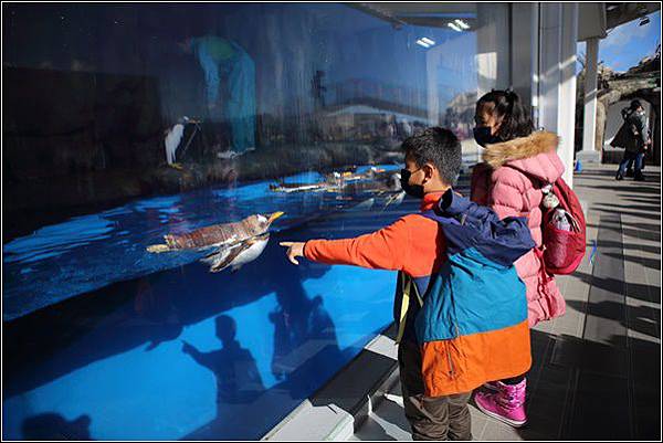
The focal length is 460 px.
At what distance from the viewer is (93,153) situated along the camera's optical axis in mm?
1771

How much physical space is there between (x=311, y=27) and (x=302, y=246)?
2.01m

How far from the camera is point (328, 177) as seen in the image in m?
3.33

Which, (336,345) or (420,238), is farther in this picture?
(336,345)

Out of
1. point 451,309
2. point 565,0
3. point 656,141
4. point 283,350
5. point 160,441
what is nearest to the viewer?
point 451,309

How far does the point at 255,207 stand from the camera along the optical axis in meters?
2.56

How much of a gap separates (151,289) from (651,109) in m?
21.0

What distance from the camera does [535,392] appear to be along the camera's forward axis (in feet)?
8.00

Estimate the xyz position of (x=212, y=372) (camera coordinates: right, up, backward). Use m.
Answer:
(-0.63, -0.81, -2.47)

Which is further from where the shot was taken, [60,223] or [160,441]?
[160,441]

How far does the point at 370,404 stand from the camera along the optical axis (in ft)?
7.62

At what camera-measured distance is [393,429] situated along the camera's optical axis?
2.20 meters

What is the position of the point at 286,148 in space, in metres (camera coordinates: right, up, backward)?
(-0.28, 0.45, -2.85)

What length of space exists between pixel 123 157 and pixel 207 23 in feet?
2.72

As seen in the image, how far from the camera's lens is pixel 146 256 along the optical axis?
6.54 feet

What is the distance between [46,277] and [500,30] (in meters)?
5.88

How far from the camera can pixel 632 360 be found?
8.87ft

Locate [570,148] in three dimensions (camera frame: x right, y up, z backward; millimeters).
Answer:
(3265, 995, -6324)

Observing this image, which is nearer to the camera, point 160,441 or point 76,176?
point 76,176

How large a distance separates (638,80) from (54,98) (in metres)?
22.9

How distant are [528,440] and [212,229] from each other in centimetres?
176

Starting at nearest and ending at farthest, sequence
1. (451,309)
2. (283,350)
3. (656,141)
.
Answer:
(451,309) → (283,350) → (656,141)

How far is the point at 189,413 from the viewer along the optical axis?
7.54 feet
